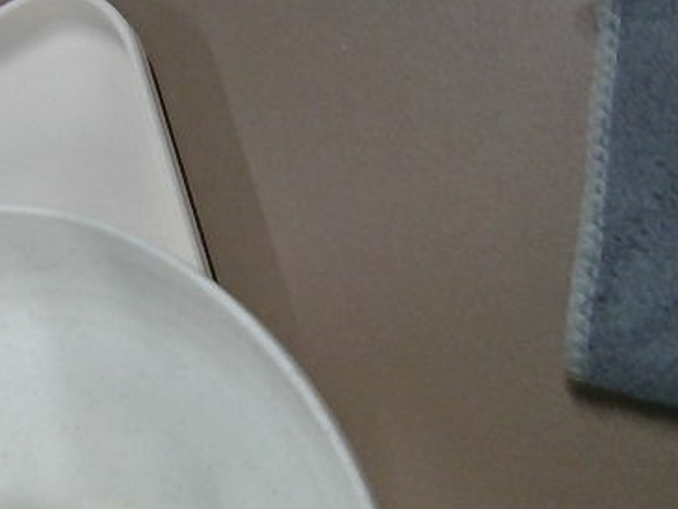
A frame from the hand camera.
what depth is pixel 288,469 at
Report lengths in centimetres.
~19.2 cm.
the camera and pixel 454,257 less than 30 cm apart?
Yep.
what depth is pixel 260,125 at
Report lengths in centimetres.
~25.7 cm.
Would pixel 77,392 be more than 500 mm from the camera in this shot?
Nope.
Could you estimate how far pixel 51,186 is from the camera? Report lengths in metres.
~0.279 m.
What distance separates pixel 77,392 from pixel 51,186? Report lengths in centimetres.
~8.7 cm.
